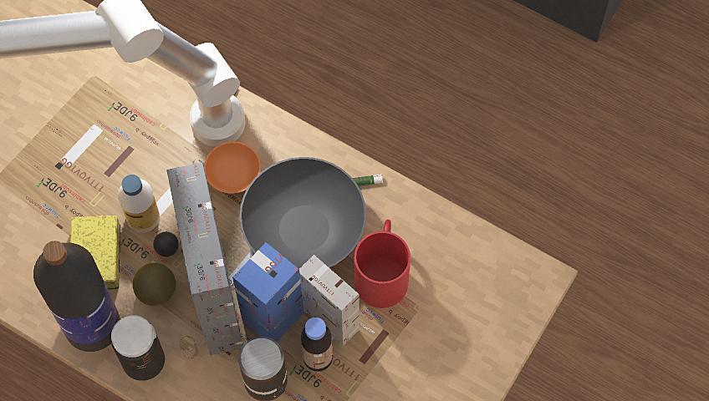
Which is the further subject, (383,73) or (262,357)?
(383,73)

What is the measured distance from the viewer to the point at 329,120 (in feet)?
11.04

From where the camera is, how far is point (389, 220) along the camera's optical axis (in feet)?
7.36

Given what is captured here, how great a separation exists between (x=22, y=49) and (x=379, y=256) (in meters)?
0.64

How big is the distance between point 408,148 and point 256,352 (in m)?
1.29

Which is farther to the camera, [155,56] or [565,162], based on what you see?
[565,162]

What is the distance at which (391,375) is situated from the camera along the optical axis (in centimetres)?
223.7

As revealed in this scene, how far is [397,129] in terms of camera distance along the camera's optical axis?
3.36 meters

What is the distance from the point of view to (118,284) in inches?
90.07

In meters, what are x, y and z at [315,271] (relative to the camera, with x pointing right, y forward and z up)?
(-0.056, 2.130, -0.104)

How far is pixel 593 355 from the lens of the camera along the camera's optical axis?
10.297ft

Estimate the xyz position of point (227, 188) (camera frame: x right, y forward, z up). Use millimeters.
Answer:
(-203, 2354, 19)

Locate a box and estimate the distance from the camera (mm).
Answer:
[204,258], 2019 mm

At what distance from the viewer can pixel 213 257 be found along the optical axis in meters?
2.02

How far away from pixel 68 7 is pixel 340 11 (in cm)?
109.0

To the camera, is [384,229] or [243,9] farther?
[243,9]

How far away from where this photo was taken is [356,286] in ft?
7.43

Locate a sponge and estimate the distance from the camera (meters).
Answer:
(100,244), 2.284 meters

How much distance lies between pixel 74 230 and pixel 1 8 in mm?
458
